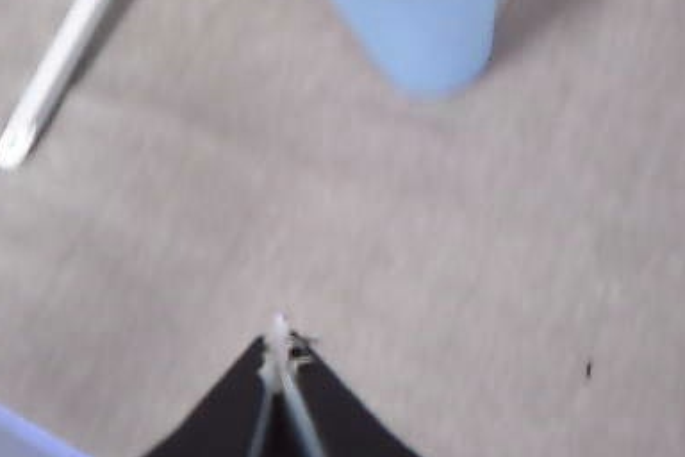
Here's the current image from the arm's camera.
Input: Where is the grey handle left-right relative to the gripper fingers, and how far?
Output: left by 12.9 centimeters
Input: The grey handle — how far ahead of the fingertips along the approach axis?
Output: 36.2 centimeters
